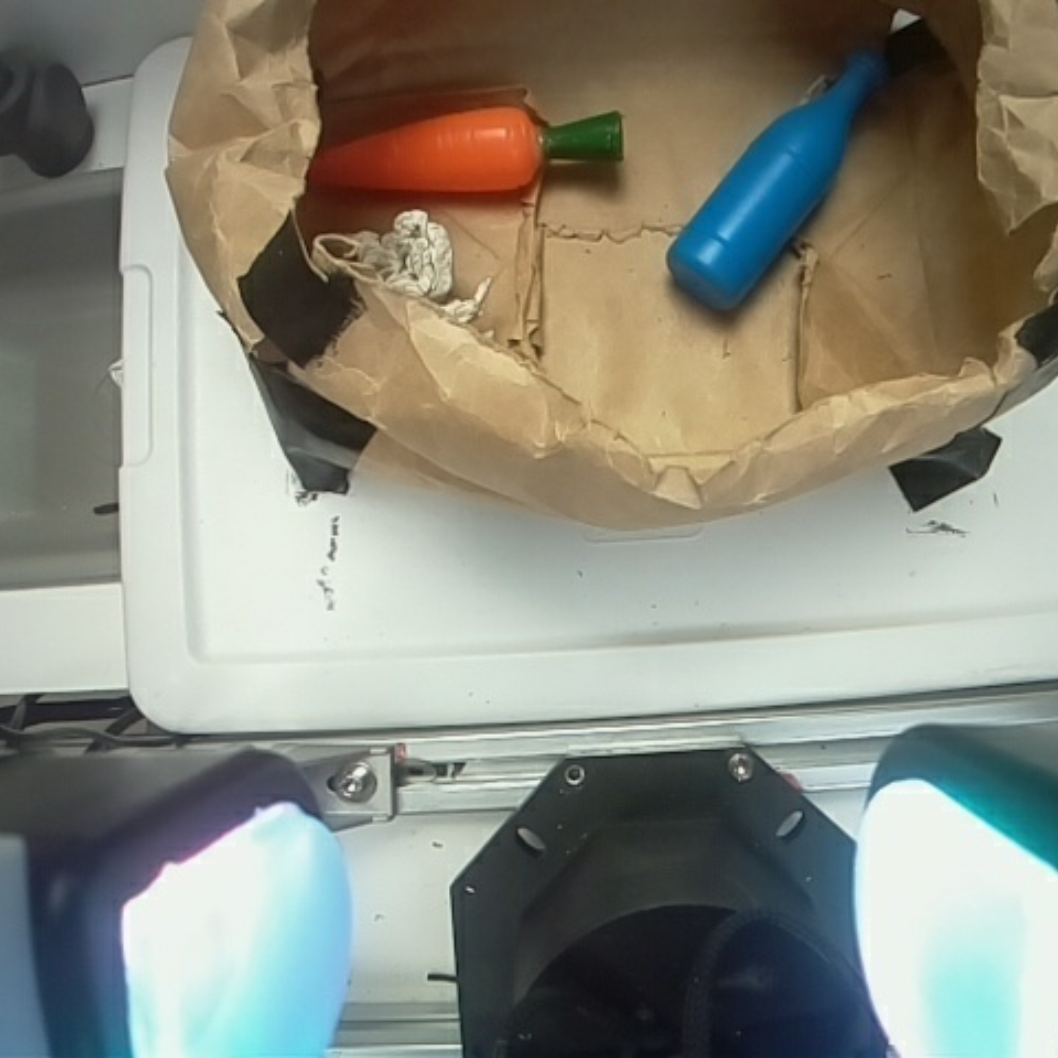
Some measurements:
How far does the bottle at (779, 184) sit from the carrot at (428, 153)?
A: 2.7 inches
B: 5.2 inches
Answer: B
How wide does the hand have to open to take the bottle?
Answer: 1.3 inches
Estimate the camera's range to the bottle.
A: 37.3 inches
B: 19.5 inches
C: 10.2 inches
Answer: C
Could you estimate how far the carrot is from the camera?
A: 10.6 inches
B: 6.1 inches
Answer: A
